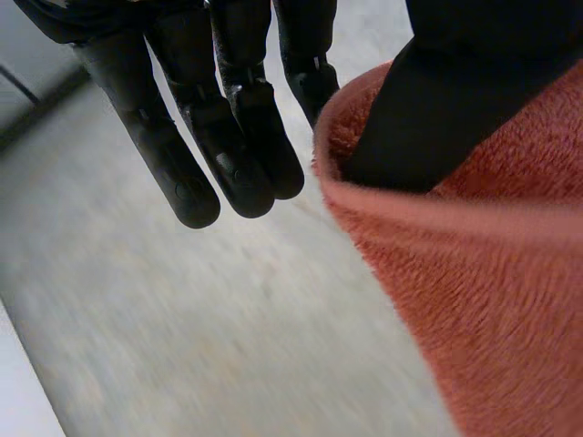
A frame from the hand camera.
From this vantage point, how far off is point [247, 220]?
Approximately 714 millimetres.
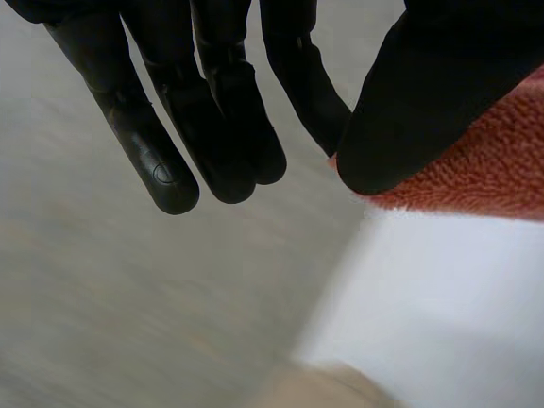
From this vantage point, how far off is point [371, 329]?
Approximately 482 millimetres.
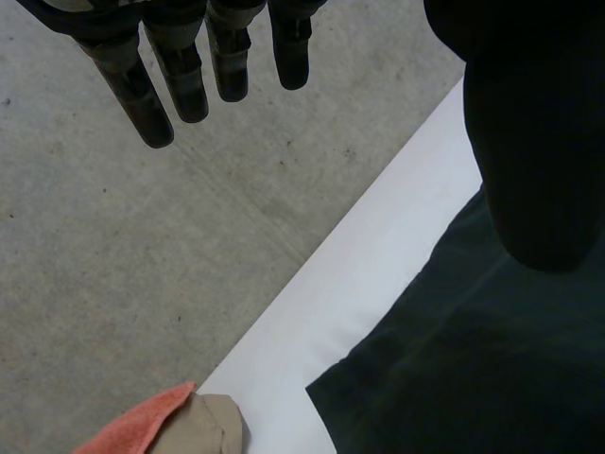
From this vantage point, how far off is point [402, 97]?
Approximately 756 millimetres.
